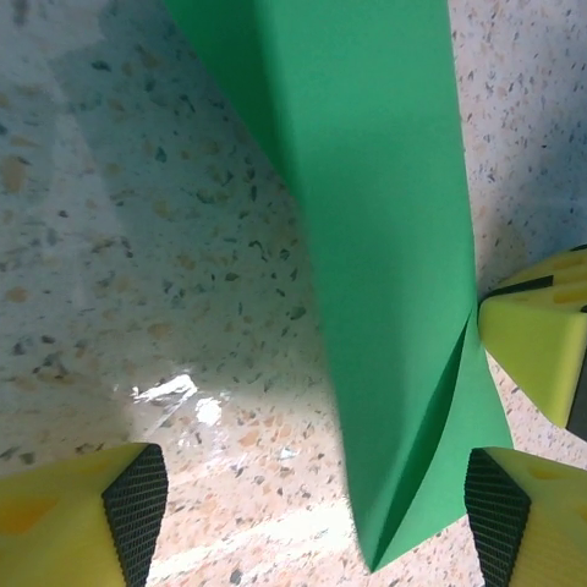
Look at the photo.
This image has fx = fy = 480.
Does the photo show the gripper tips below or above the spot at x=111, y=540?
above

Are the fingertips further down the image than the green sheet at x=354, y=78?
yep

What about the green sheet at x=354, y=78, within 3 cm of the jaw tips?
nope

